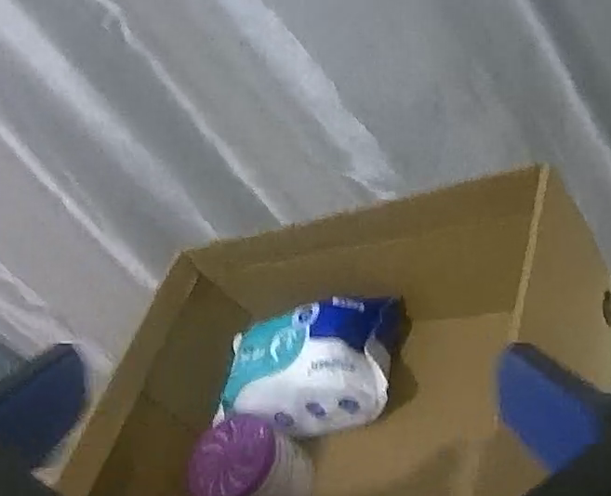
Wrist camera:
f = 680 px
How far from the camera would you say the surface at x=603, y=51 is?
[A] 4.0cm
[B] 38.7cm
[C] 18.1cm
[D] 8.5cm
Answer: [B]
Tell me whether the surface at x=267, y=181 is closer to the camera than the surface at x=452, y=66.
[A] Yes
[B] No
Answer: [B]
How far does the surface at x=232, y=345 lie from the point of view of this shot?
[A] 5.1cm
[B] 23.5cm
[C] 11.0cm
[D] 50.2cm
Answer: [D]
Report the depth value at the surface at x=226, y=245.
[A] 46.3cm
[B] 73.2cm
Answer: [A]
What's the spatial distance between the surface at x=225, y=130 and the surface at x=603, y=51?
[A] 15.1cm
[B] 69.8cm
[C] 7.0cm
[D] 32.5cm
Answer: [D]
need distance the surface at x=232, y=345 to the surface at x=226, y=245
[A] 2.2cm
[B] 8.5cm
[C] 4.3cm
Answer: [B]
Tell me the distance from the viewpoint to the surface at x=225, y=130.
[A] 57.9cm
[B] 30.1cm
Answer: [A]
What depth does the camera see the surface at x=106, y=222 at?
[A] 69.4cm
[B] 43.5cm
[C] 176.5cm
[D] 110.7cm
Answer: [A]
